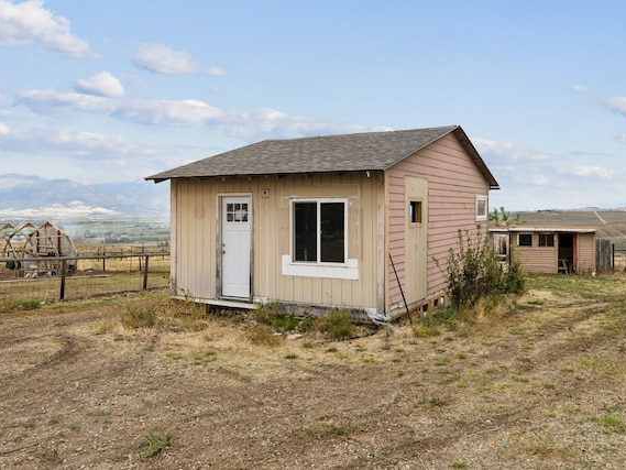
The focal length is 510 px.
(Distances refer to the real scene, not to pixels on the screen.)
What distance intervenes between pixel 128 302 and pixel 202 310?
3644 millimetres

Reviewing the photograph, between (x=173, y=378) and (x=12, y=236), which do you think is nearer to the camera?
(x=173, y=378)

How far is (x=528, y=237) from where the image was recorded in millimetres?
23983

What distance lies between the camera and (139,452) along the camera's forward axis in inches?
197

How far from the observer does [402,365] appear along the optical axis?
797 cm

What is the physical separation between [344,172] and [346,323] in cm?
298

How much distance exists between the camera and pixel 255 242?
1140cm

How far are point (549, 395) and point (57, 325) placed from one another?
10020mm

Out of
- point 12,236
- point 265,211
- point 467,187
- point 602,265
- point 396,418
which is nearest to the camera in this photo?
point 396,418

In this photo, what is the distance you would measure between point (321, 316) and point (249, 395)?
4.10 metres

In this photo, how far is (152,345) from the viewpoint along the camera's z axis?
945cm

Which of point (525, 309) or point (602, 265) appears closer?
point (525, 309)

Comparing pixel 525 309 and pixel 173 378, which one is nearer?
pixel 173 378

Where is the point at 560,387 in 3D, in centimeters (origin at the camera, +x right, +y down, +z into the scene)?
(336, 208, 686)

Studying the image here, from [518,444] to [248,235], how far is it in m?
7.70

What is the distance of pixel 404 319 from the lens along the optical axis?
1100 centimetres

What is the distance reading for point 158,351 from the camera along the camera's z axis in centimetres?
896

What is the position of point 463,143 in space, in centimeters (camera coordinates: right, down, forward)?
(425, -258, 1424)

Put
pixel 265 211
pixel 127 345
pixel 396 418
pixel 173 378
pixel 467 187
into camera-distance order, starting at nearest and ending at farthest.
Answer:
pixel 396 418 → pixel 173 378 → pixel 127 345 → pixel 265 211 → pixel 467 187

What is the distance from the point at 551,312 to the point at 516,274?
2261mm

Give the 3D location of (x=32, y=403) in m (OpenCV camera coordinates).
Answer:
(-3.61, 2.16, 6.51)

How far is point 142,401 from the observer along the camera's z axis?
6.50m

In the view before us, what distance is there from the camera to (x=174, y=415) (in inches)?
235
